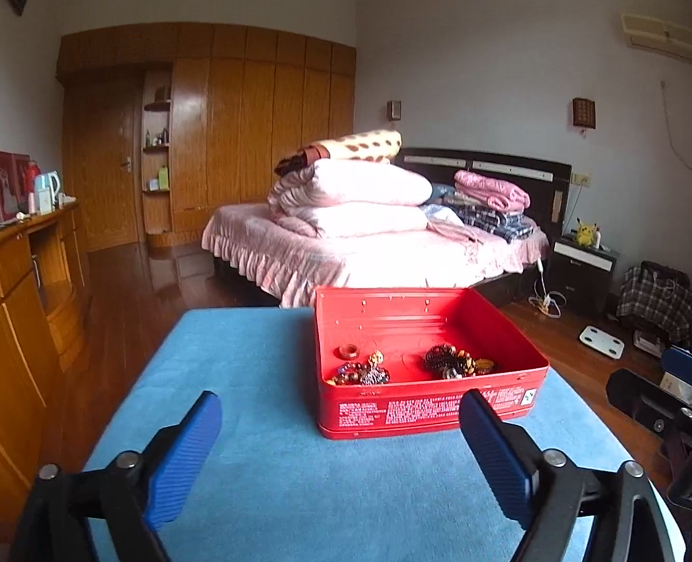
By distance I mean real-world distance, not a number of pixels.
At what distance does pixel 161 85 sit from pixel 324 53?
1990 mm

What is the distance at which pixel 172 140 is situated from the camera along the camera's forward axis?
268.6 cm

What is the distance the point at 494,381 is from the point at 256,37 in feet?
13.026

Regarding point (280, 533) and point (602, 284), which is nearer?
point (280, 533)

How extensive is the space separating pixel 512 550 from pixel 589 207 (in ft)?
8.398

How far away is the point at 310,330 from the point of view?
1.552 ft

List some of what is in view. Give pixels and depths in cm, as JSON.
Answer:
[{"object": "blue mat", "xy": [288, 470], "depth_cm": 23.7}]

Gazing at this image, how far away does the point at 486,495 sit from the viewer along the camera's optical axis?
20.8 centimetres

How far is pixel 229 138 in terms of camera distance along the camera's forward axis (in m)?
3.031

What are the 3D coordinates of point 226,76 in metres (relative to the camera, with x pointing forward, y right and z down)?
(2.745, -1.262, -2.236)

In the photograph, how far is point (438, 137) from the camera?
9.456 feet

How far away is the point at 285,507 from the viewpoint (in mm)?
200

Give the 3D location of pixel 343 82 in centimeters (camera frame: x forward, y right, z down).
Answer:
(355.6, -2.2, -257.9)

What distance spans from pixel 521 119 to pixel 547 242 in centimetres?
109.0

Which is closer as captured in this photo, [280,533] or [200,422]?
[200,422]

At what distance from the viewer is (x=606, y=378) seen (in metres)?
1.115

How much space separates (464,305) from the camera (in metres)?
0.488

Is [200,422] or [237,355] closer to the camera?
[200,422]
